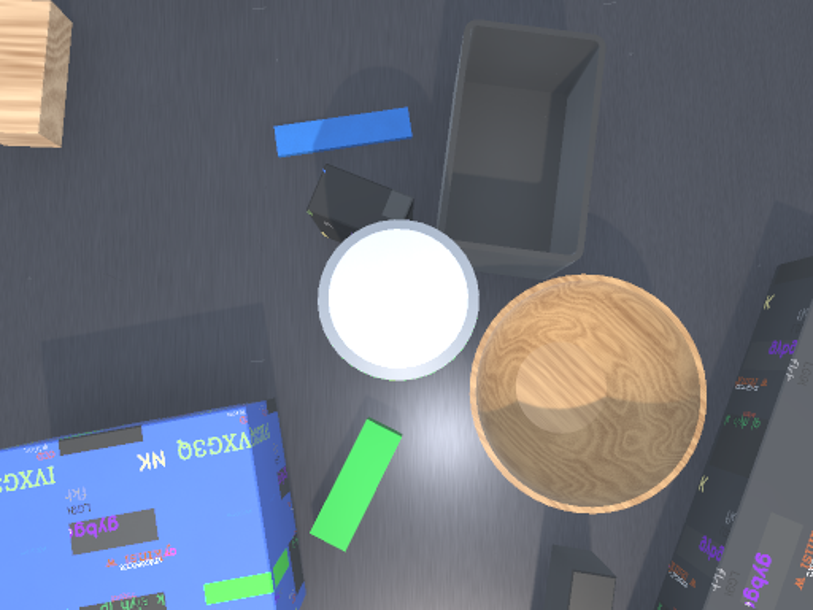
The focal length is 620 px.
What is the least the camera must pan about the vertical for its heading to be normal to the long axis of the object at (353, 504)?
~63°

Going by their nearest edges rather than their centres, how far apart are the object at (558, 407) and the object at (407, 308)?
~0.011 metres

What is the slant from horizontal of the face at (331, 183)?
~0°

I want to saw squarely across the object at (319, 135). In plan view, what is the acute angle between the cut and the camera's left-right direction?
~82°

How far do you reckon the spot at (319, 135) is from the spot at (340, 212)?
~0.082 metres

